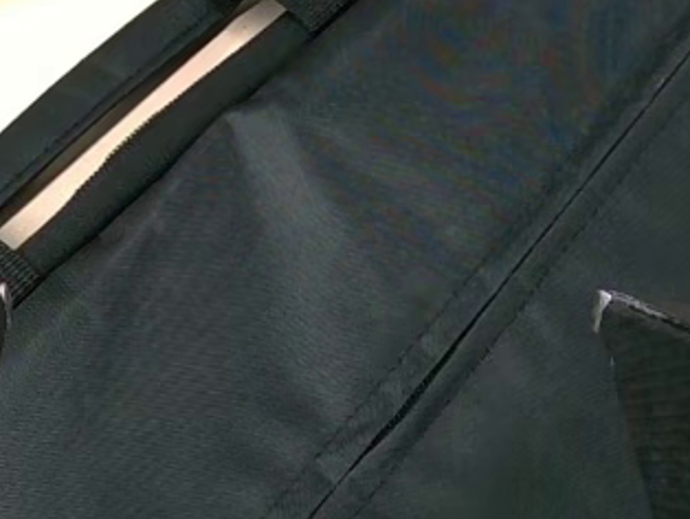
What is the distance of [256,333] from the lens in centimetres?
19.9

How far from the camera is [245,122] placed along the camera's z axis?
220mm

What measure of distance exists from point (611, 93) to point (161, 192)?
128 millimetres

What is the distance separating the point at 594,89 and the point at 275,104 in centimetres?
9.0

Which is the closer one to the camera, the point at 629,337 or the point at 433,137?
the point at 629,337

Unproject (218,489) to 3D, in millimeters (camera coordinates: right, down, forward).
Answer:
(-28, 51, 190)

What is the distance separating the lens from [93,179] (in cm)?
20.9

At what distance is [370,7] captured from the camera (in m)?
0.24

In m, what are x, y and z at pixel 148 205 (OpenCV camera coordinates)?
(-0.048, -0.013, 0.207)

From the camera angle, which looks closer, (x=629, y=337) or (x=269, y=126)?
(x=629, y=337)

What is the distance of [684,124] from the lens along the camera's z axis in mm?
251

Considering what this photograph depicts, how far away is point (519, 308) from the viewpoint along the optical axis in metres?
0.22

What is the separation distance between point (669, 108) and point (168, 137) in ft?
0.46

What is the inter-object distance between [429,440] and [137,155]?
0.10 meters

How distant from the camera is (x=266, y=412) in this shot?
19.6 centimetres

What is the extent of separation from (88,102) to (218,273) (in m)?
0.07

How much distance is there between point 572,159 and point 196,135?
99 mm

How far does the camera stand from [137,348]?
0.19m

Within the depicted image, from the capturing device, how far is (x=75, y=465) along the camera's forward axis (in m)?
0.18

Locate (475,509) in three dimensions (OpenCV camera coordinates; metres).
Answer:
(0.029, 0.057, 0.203)

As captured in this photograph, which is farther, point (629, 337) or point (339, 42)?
point (339, 42)
